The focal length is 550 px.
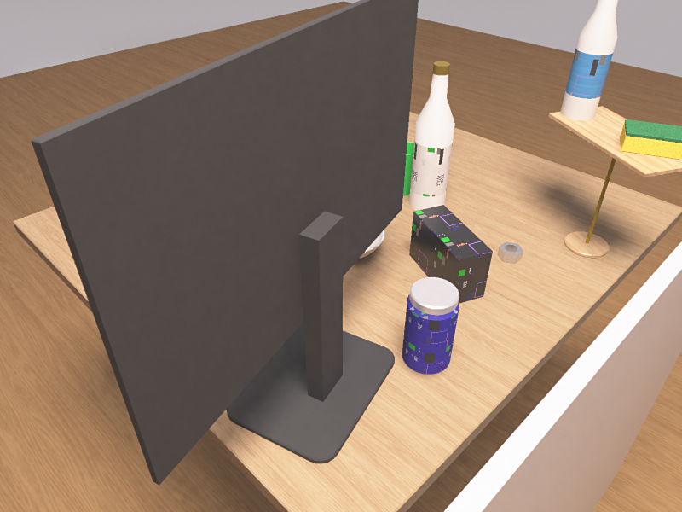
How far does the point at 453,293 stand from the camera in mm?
753

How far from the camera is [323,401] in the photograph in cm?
75.8

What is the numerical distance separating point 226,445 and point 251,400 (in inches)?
2.72

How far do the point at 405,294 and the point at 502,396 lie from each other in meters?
0.249

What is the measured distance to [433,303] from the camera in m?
0.737

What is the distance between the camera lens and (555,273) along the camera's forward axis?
1004 millimetres

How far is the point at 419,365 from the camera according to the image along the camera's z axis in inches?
31.38

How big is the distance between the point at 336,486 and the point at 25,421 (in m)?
1.544

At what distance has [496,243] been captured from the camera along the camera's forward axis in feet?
3.541

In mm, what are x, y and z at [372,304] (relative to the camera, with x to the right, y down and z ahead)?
(54, 82, 936)

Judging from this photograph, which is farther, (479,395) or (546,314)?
(546,314)

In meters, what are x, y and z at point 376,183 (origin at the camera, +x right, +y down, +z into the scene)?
(0.049, -0.100, 0.769)

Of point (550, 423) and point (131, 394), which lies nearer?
point (131, 394)

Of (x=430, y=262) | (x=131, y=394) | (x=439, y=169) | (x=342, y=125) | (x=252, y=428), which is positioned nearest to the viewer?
(x=131, y=394)

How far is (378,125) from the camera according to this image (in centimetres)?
71.7

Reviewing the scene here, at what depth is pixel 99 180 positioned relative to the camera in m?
0.350

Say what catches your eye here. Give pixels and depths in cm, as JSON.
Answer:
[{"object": "bottle", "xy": [432, 145], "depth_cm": 107.7}, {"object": "nut", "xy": [510, 253], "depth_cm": 102.0}, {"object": "sponge", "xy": [651, 139], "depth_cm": 86.2}, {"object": "box", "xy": [450, 251], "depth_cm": 89.5}]

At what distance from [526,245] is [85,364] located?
1633 millimetres
